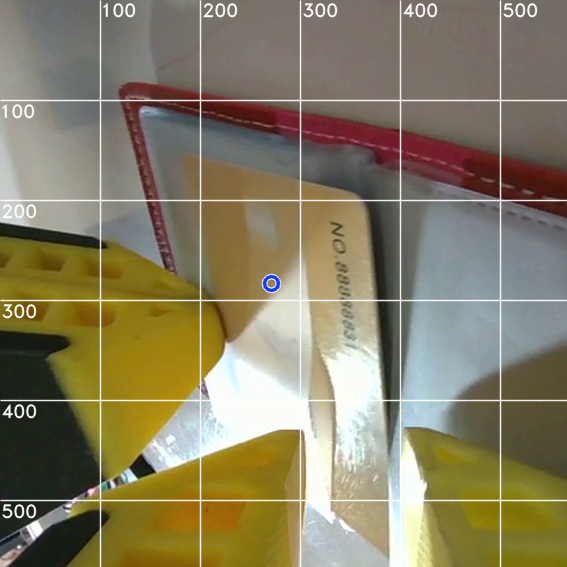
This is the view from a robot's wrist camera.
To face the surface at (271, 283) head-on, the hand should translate 17 millimetres to the left and 21 millimetres up.
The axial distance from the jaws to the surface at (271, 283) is 24 millimetres.
